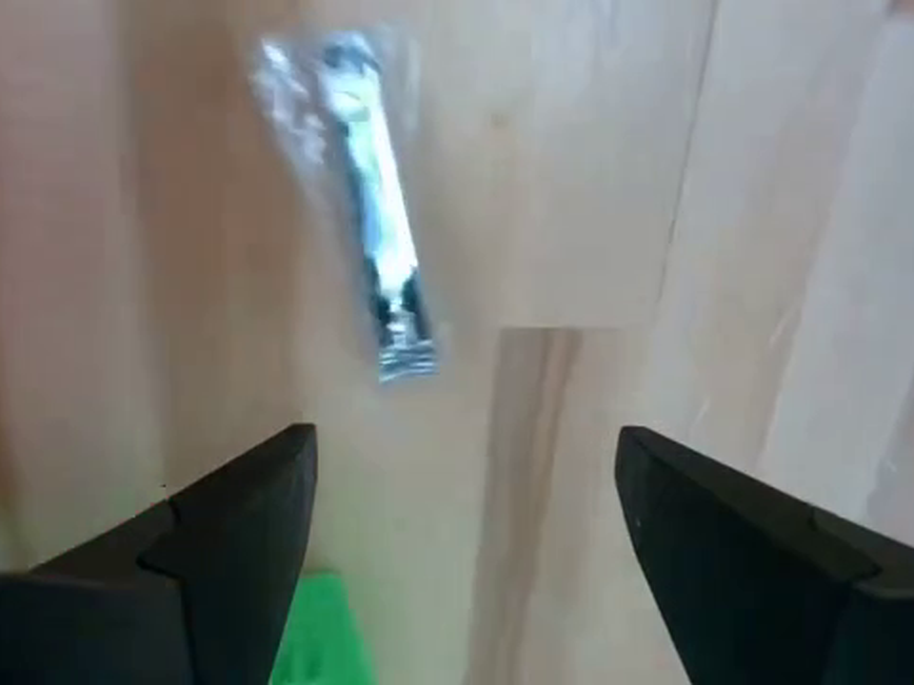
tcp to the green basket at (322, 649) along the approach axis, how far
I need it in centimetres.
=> About 2.8 cm.
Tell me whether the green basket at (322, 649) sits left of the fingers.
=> Yes.
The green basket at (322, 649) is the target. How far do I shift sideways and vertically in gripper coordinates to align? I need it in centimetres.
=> 3.3 cm left, 7.7 cm down.
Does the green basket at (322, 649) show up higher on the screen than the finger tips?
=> No.
